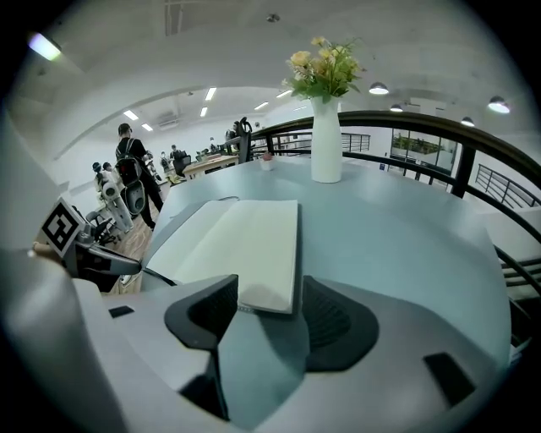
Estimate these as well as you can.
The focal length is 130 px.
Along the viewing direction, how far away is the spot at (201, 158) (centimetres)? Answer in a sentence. I'd estimate 201.5 cm.
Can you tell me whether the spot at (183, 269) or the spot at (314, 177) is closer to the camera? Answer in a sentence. The spot at (183, 269) is in front.
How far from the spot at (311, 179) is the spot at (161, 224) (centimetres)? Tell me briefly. Around 46.0 cm.
